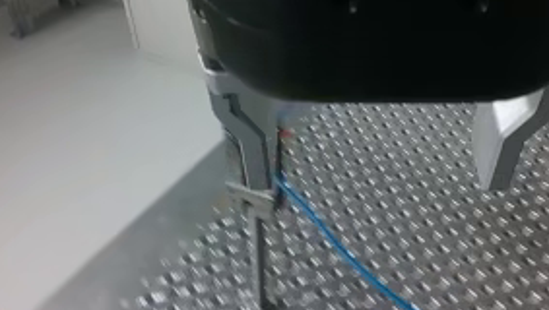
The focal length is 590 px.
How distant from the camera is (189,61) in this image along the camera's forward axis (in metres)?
1.843

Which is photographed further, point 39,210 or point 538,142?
point 39,210

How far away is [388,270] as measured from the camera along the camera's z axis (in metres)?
0.429

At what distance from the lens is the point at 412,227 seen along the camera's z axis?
1.515 ft

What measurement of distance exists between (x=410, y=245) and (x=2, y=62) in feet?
5.992

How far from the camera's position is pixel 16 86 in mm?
1856

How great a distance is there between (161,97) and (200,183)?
1.325 m

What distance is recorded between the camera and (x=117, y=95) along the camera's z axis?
180.4 centimetres

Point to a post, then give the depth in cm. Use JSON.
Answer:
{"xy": [260, 262], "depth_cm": 37.1}

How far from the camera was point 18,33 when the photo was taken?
2062mm

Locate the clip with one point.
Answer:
(249,194)

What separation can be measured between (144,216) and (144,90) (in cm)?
139.8

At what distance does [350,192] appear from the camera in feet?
1.607

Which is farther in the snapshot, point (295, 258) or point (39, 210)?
point (39, 210)

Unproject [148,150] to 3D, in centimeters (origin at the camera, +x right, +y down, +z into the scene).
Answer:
(-33.4, -1.4, 161.6)

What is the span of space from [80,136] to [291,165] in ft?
4.165

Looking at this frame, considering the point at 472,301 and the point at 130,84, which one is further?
the point at 130,84

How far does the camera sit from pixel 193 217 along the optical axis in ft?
1.556

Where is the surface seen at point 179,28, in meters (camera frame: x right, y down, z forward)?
(-0.280, -0.377, 1.776)
